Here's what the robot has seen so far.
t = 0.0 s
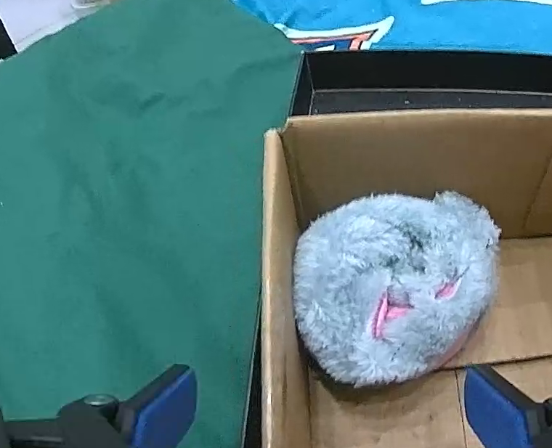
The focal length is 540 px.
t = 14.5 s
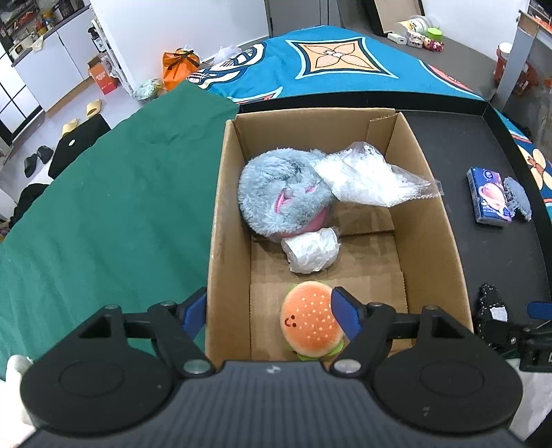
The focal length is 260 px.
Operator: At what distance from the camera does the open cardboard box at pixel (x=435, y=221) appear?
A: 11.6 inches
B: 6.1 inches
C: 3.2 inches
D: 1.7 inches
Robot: B
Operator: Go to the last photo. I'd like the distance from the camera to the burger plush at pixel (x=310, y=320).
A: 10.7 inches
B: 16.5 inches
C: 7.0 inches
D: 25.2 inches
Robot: C
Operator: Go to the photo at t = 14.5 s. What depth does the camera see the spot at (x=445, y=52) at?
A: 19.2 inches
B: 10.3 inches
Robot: A
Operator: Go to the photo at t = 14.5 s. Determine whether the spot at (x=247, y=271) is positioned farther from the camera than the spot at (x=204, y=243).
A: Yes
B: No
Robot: B
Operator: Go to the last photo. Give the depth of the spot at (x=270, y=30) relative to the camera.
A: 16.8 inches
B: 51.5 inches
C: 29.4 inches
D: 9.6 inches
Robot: B
